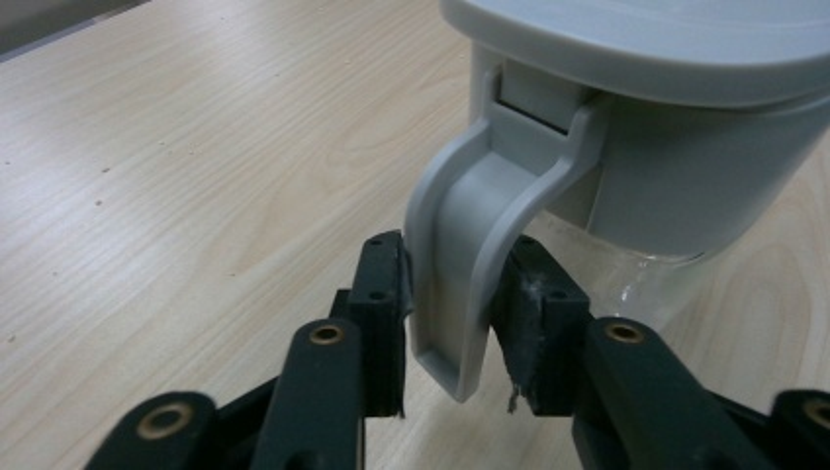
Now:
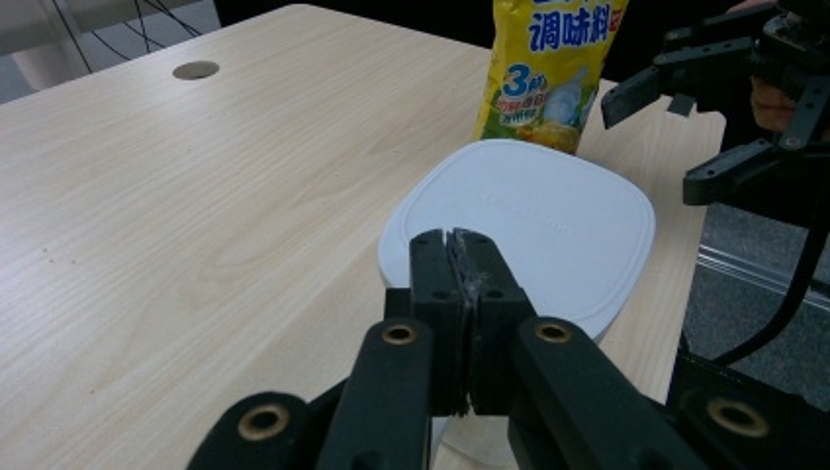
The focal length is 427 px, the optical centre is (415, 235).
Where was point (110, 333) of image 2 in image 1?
[242, 218]
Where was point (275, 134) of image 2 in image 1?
[382, 23]
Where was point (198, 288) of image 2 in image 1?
[330, 172]
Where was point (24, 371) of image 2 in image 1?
[160, 254]
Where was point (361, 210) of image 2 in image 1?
hidden
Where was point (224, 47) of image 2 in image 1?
out of view
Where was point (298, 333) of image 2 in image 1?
hidden
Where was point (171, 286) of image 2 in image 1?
[299, 171]
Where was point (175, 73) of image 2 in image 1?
out of view
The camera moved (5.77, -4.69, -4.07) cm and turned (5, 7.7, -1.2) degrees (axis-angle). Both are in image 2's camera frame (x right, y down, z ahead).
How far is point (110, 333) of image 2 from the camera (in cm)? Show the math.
Same point in image 1: (242, 218)
Lens distortion: small
With the camera's turn undone = (242, 218) rotated by (-5, -7.7, 1.2) degrees = (171, 251)
Disparity in y = 251 - 333 = -82 px
Pixels from centre = 251 - 235 = 16 px
Depth = (focal length · move down - pixels from centre · move ahead) / disparity = (427 · (-4.69) - 16 · (-4.07)) / (-82) = (-2002.63 - (-65.12)) / (-82) = -1937.51 / (-82) = 23.6 cm
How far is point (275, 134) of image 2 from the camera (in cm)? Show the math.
Same point in image 1: (382, 23)
Lens distortion: small
With the camera's turn undone = (382, 23) rotated by (-5, -7.7, 1.2) degrees = (330, 63)
Disparity in y = 63 - 134 = -71 px
Pixels from centre = 63 - 235 = -172 px
Depth = (focal length · move down - pixels from centre · move ahead) / disparity = (427 · (-4.69) - (-172) · (-4.07)) / (-71) = (-2002.63 - 700.04) / (-71) = -2702.67 / (-71) = 38.1 cm
